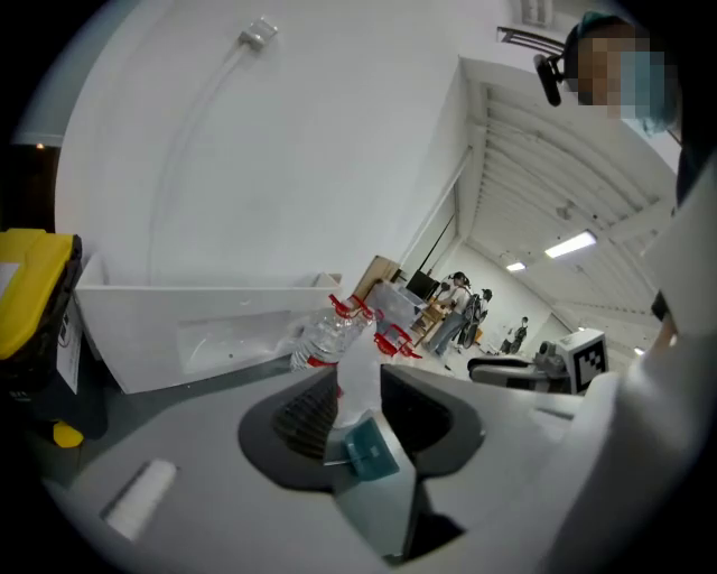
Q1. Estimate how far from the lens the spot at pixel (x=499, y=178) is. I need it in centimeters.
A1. 164.2 cm

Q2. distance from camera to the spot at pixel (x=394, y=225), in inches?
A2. 50.4 in

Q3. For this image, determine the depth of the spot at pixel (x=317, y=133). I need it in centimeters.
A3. 48.5 cm

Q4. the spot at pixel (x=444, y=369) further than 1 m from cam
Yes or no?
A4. yes

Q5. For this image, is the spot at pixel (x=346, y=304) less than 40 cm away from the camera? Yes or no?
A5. no

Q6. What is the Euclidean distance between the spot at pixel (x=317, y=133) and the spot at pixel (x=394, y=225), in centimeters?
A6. 90.3 cm

